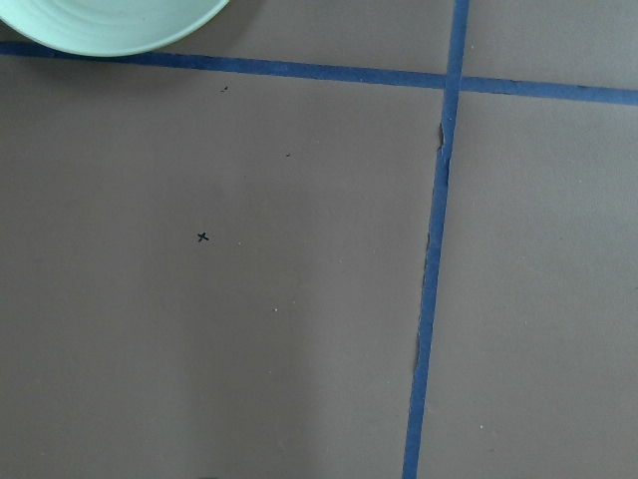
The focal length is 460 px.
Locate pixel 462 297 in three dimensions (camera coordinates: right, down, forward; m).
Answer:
(0.101, 0.043, 0.330)

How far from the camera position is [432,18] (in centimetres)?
32.1

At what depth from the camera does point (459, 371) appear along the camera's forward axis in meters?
0.332

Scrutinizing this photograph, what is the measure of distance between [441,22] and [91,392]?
371mm

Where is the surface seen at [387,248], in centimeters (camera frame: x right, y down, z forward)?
(4.8, 0.8, 33.1)

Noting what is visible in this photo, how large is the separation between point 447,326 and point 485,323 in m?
0.028

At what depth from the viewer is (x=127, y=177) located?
13.28 inches

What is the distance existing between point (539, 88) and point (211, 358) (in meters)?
0.303

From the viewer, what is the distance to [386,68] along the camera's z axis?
32.4cm

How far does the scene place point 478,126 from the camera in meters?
0.323

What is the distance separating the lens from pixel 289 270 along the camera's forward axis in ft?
1.100

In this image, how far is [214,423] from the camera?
344mm

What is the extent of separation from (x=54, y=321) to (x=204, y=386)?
0.124 m

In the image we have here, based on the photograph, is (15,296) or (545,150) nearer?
(545,150)

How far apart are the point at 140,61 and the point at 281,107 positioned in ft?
0.355

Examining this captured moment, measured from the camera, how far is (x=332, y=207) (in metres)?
0.331

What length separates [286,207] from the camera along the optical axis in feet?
1.092

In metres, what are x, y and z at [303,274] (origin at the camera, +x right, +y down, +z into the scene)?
(-0.012, 0.027, 0.335)

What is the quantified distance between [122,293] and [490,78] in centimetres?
30.7

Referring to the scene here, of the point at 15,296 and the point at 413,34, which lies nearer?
the point at 413,34
